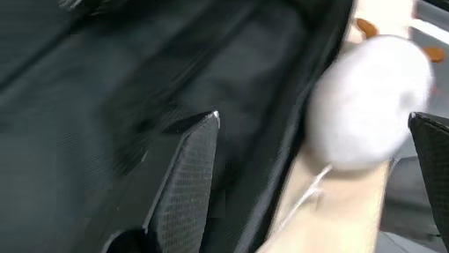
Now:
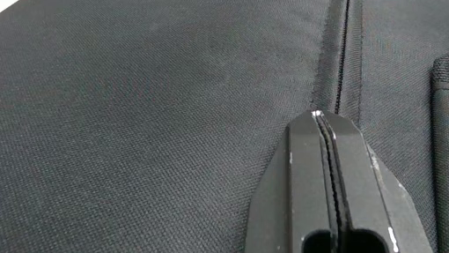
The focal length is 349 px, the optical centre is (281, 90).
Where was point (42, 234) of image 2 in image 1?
out of view
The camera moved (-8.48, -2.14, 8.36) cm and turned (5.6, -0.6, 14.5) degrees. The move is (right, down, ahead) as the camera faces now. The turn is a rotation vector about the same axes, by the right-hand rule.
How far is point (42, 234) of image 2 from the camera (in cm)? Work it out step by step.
In image 1: out of view, so can't triangulate
Depth ≈ 8.0 cm
